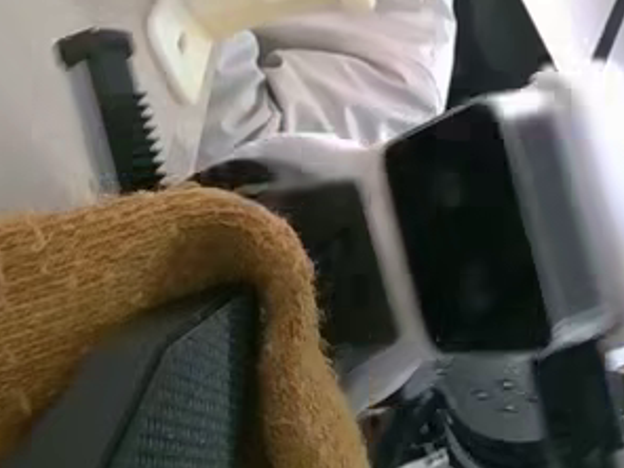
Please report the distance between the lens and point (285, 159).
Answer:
17.7 cm
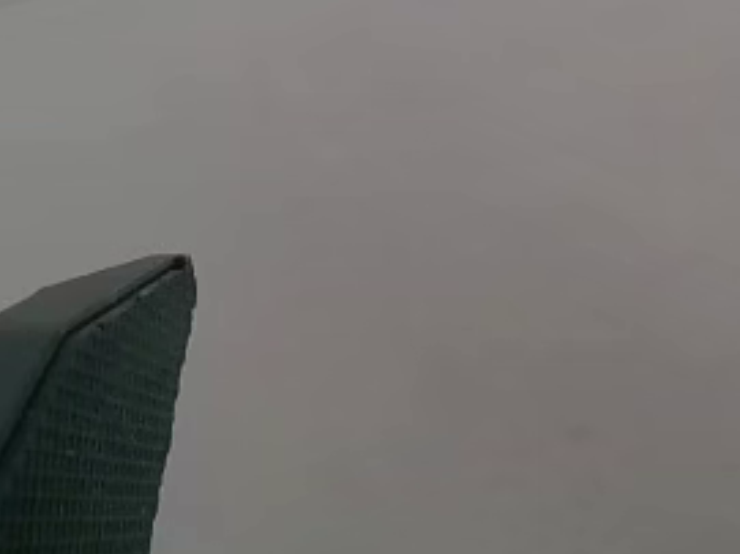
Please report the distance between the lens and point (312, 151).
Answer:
26.9 cm
